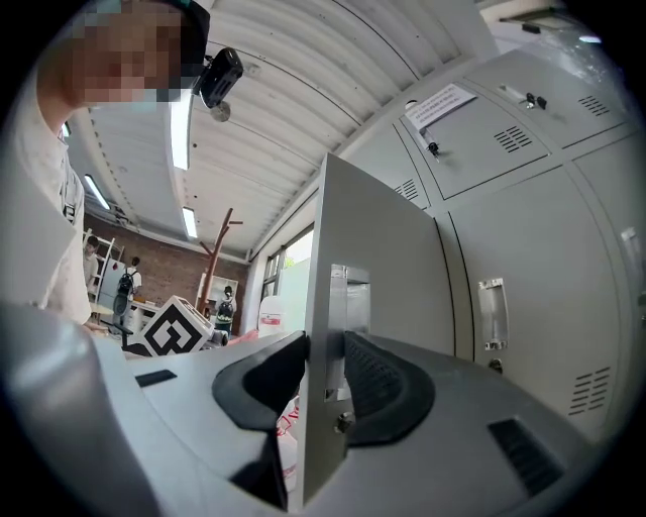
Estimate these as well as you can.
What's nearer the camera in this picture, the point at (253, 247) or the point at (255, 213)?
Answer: The point at (255, 213).
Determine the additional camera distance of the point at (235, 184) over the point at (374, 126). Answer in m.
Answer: Roughly 0.91 meters.
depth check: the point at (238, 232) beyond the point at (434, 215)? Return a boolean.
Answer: True
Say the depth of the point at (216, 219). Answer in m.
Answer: Roughly 2.84 meters.
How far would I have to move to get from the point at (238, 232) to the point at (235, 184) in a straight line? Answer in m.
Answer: Roughly 1.58 meters.
